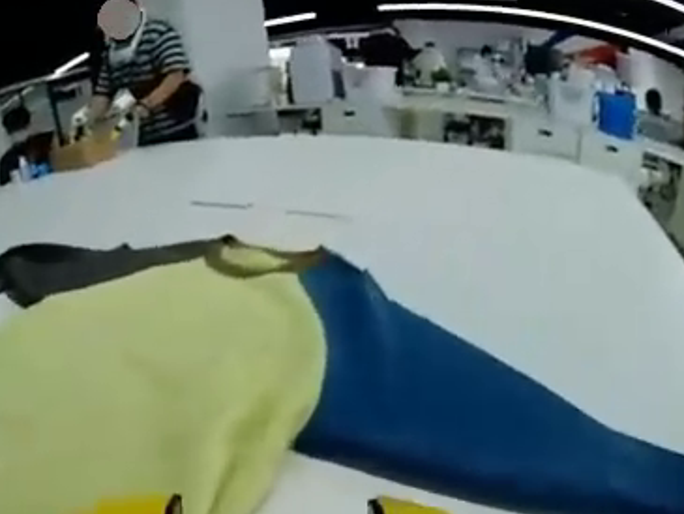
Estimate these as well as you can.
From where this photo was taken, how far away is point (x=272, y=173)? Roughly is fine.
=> 72 cm
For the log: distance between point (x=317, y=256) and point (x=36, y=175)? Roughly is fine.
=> 149 cm
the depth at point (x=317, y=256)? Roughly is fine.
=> 37 cm
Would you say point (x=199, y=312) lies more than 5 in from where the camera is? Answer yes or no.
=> yes
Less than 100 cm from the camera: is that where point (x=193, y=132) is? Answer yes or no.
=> no
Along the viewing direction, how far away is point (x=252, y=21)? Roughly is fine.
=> 301 cm
